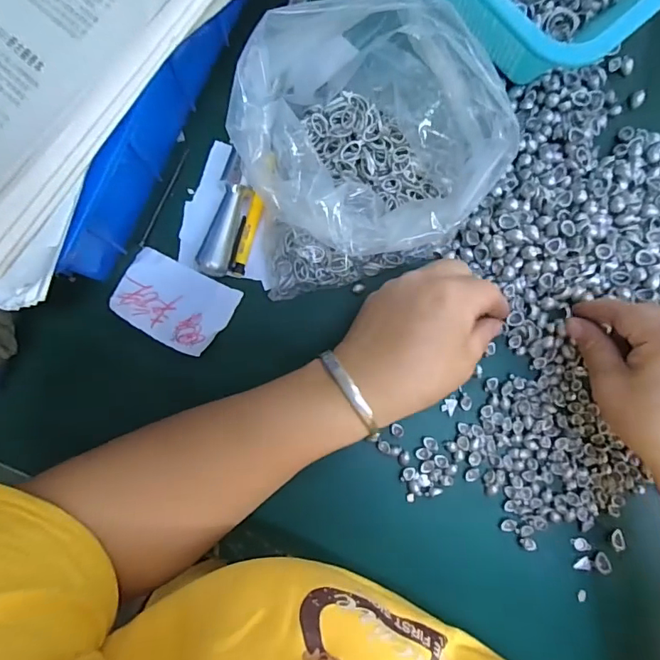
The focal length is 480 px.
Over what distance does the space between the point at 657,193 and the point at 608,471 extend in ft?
0.65

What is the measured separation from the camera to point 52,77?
0.23 meters

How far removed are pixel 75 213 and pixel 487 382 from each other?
0.891 feet

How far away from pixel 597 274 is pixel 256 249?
0.24m

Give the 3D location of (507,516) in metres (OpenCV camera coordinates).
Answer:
(0.120, 0.127, 0.322)

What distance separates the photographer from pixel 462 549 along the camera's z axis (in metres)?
0.33

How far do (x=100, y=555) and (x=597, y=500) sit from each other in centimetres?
30.7

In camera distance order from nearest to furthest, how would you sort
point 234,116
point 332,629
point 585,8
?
1. point 332,629
2. point 234,116
3. point 585,8

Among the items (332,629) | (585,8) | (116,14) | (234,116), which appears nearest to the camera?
(332,629)

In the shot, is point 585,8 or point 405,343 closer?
point 405,343

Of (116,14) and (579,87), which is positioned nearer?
(116,14)

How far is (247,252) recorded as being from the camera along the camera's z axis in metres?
0.33

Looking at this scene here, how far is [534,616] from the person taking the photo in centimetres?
32.7

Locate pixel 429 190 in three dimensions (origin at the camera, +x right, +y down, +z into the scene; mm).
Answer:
(68, -95, 324)

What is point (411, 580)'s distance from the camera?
33.3cm

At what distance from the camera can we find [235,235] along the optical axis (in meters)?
0.32

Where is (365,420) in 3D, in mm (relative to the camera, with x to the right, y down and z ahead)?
(19, 49, 254)

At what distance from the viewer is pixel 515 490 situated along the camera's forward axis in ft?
1.06

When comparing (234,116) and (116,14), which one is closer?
(116,14)

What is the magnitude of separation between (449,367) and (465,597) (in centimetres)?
18.6

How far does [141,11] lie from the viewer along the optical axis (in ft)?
0.73

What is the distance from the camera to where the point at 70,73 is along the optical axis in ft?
0.74

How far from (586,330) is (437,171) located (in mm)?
146
